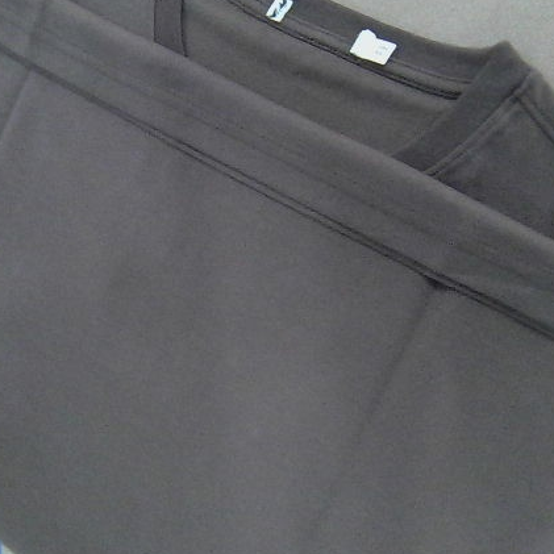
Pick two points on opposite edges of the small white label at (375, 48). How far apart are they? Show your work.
Physical size ≈ 1.8 cm
Endpoints: (357, 39), (388, 56)
Size in pixels = √((388 - 357)² + (56 - 39)²) = 35 px
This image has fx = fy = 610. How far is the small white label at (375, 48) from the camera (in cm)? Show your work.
Distance from the camera = focal length × physical size / size in pixels = 610 × 1.8 / 35 = 31.4 cm
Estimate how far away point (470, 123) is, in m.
0.282
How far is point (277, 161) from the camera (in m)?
0.306
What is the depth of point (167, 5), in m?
0.324
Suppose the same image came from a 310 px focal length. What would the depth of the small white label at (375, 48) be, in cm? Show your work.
Distance from the camera = focal length × physical size / size in pixels = 310 × 1.8 / 35 = 15.9 cm
